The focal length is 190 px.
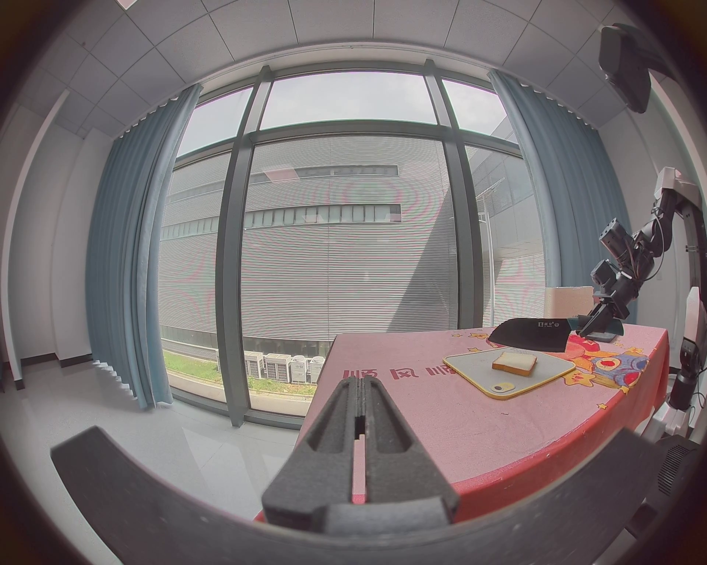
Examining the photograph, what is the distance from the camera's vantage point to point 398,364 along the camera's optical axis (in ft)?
1.371

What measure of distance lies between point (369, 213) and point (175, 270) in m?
1.366

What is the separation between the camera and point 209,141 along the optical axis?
1.056 m

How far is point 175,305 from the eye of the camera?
3.394 ft

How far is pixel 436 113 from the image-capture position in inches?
42.39

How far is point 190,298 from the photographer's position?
1035mm

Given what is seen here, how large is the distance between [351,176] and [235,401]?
4.896ft

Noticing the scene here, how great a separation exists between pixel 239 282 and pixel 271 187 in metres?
0.628

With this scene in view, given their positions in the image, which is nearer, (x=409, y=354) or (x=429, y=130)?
(x=409, y=354)

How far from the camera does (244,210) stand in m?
1.072

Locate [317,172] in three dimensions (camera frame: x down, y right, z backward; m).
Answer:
(-0.686, -0.224, -1.084)

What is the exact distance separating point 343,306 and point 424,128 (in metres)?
1.303

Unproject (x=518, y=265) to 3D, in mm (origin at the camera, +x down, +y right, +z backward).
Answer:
(-116, 1082, -1028)

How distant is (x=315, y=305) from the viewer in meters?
1.067

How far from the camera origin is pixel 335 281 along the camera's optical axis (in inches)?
42.01

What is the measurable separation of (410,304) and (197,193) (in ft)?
5.244

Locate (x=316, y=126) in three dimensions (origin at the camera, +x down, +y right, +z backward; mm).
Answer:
(-1056, -248, -1061)

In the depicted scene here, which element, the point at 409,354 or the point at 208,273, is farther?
the point at 208,273

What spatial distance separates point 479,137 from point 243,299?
194.9 centimetres

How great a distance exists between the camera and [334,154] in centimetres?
108.5

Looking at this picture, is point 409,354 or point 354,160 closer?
point 409,354
